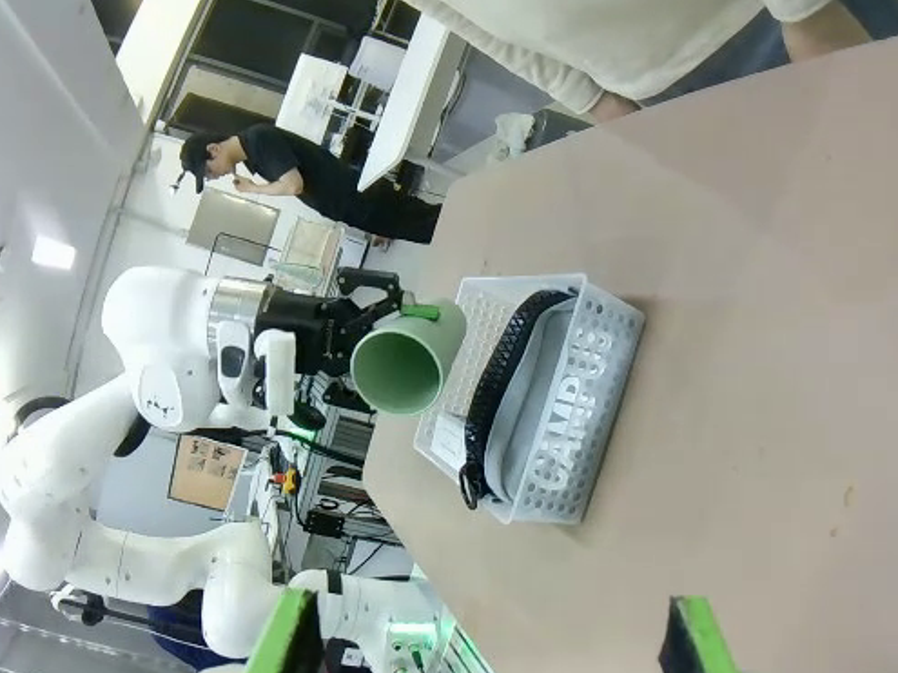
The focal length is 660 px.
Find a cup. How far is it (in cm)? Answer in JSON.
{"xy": [401, 363], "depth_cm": 65.1}
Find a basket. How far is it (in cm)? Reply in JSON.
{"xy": [590, 374], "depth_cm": 54.1}
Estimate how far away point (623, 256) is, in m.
0.601
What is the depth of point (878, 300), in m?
0.326
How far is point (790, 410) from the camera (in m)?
0.377
